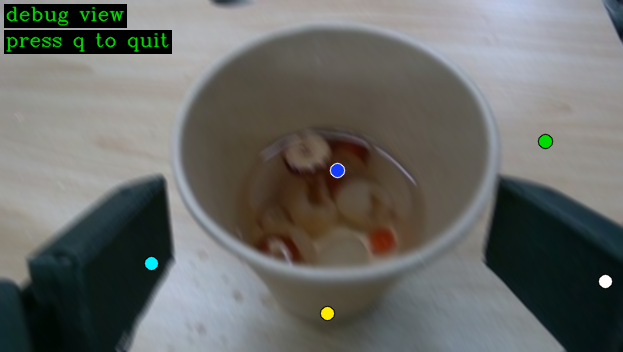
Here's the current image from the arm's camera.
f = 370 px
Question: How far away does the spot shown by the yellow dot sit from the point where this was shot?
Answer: The camera is separated from the spot shown by the yellow dot by 0.121 m.

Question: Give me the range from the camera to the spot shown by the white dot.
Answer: Measured from the camera, the spot shown by the white dot is 0.064 m away.

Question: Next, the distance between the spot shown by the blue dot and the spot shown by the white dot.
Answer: A string stretched from the spot shown by the blue dot to the spot shown by the white dot would measure 0.077 m.

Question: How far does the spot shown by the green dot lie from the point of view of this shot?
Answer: The spot shown by the green dot sits 0.184 m from the camera.

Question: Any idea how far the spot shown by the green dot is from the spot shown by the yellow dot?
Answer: Measured point to point, the spot shown by the green dot and the spot shown by the yellow dot are 0.141 m apart.

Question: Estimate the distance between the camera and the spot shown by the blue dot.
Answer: The scene depth at the spot shown by the blue dot is 0.127 m.

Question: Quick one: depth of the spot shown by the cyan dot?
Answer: In camera coordinates, the spot shown by the cyan dot has a depth of 0.080 m.

